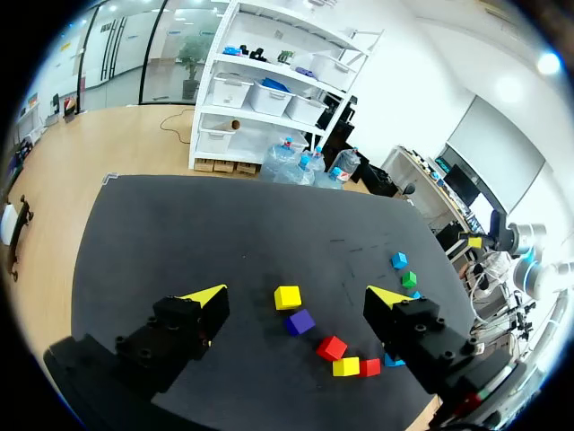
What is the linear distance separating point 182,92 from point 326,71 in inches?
100.65

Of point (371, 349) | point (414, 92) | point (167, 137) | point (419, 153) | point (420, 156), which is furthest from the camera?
point (419, 153)

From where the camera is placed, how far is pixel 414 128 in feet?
7.64

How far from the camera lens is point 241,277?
0.28 meters

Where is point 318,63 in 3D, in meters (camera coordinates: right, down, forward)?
(0.189, -1.279, 1.147)

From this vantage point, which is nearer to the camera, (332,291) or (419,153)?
(332,291)

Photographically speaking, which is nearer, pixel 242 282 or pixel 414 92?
pixel 242 282

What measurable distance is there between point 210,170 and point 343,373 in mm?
1666

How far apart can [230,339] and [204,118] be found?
171.1cm

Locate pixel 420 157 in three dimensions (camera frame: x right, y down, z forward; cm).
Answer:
(198.2, -98.7, 241.6)

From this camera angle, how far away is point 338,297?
324 millimetres

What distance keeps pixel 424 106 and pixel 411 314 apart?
10.774 feet

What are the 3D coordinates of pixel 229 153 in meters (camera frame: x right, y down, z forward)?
(-0.567, -0.559, 1.473)

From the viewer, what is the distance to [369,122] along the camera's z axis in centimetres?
220.5

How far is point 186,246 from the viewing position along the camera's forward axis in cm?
27.0

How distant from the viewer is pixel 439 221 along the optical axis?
8.193 ft

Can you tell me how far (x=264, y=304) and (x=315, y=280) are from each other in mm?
109

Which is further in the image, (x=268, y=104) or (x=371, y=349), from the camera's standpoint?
(x=268, y=104)

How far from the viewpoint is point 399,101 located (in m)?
1.96

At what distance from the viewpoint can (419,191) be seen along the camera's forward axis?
283.2 centimetres

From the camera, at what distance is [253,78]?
4.419 feet

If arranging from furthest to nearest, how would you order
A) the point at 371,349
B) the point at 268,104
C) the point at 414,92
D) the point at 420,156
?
1. the point at 420,156
2. the point at 414,92
3. the point at 268,104
4. the point at 371,349

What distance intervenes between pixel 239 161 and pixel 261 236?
4.462ft
